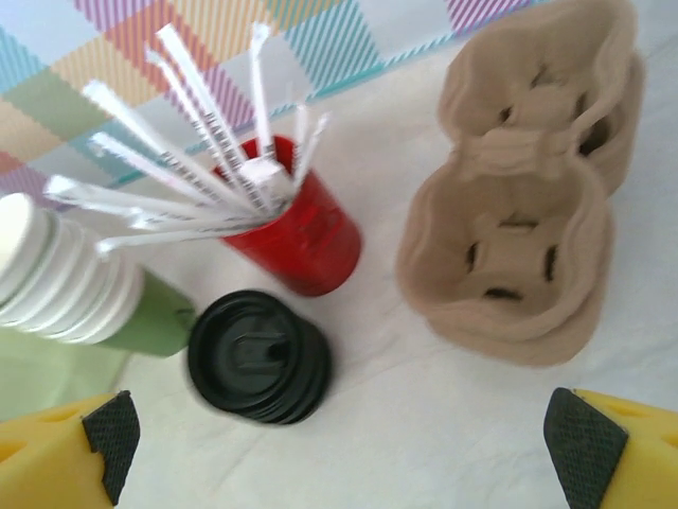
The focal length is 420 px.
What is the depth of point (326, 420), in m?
0.327
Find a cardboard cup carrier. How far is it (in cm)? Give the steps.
Location: (519, 244)
Endpoints: (449, 157), (615, 190)
Size in pixels = sqrt((615 - 449)^2 + (190 - 157)^2) = 169 px
True size: about 11.0 cm
Depth = focal length * true size / size in pixels = 420 * 11.0 / 169 = 27.3 cm
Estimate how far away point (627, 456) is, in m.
0.068
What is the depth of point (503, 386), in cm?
28.5
